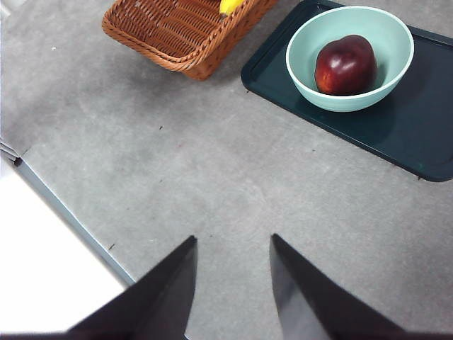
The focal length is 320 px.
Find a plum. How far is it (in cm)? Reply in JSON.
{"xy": [346, 65], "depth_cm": 31.2}
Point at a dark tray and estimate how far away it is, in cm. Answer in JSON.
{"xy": [417, 145], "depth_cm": 31.5}
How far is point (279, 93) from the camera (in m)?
0.387
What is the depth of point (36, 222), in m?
0.403
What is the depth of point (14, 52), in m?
0.581
